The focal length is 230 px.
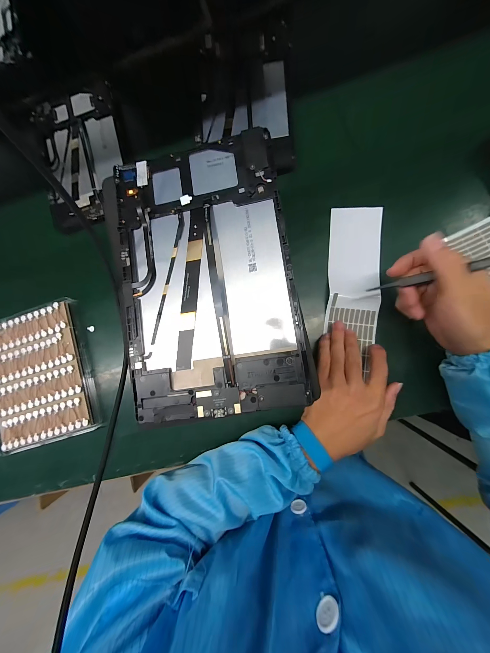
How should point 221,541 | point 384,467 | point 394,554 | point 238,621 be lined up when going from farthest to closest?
1. point 384,467
2. point 221,541
3. point 394,554
4. point 238,621

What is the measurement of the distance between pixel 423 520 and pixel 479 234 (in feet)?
1.170

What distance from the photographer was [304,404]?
0.171 m

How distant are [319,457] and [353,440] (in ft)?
0.146

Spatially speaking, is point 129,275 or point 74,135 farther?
point 74,135

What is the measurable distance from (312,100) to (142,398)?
1.658 feet

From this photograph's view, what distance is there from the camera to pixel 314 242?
0.337 m

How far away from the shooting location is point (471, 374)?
228 mm

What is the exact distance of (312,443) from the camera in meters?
0.258

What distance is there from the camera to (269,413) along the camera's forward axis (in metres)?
0.343

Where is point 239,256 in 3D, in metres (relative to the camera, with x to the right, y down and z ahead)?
(-0.005, -0.059, 0.192)

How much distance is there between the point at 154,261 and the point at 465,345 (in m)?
0.311

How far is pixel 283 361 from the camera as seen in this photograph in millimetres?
177

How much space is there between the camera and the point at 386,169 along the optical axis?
1.161 ft

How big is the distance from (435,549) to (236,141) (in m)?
0.400

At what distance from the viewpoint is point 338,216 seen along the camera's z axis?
331mm

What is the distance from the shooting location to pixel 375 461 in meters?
1.072

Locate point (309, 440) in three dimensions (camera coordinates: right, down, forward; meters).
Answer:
(0.074, 0.130, 0.259)

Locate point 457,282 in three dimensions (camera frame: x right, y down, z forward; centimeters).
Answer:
(19.6, -4.1, 20.9)

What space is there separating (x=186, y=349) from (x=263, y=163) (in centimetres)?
17.2

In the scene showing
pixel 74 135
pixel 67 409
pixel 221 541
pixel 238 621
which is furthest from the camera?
pixel 74 135

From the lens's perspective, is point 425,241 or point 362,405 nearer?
point 425,241
